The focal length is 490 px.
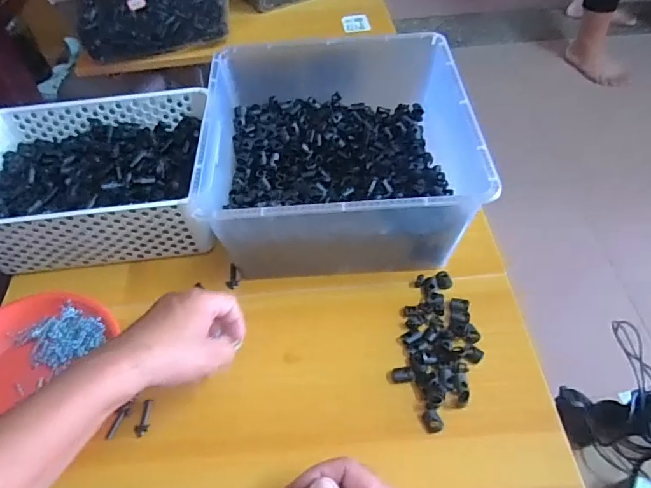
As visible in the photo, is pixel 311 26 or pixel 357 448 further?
pixel 311 26

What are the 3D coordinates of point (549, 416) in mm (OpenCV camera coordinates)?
(207, 160, 462)

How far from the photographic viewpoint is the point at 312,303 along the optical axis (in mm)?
555

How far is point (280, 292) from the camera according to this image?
1.851ft

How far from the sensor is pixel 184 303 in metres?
0.406

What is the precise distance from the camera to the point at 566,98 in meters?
2.070

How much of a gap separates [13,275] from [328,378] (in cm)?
40.9

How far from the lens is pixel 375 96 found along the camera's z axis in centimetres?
69.4

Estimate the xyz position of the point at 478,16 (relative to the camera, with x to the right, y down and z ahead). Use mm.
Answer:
(599, -893, 1940)

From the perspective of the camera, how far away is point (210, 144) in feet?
1.752

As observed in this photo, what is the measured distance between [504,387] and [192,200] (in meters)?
0.358

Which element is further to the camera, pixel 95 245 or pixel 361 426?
pixel 95 245

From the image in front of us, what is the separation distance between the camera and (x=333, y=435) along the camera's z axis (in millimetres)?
472

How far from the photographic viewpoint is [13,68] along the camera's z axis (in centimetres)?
73.9

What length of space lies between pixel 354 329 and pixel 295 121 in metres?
0.312

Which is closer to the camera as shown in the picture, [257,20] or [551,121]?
[257,20]

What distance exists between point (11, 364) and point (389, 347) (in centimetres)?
40.7

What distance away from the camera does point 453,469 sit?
0.443m

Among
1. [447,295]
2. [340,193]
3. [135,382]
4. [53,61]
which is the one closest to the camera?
[135,382]

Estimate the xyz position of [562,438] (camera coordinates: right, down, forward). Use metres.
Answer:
(0.214, 0.176, 0.450)

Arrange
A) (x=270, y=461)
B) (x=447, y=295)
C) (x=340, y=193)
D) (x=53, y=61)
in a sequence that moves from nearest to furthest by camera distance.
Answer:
(x=270, y=461)
(x=447, y=295)
(x=340, y=193)
(x=53, y=61)

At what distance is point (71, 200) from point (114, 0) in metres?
0.508

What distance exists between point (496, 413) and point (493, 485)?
0.203 feet
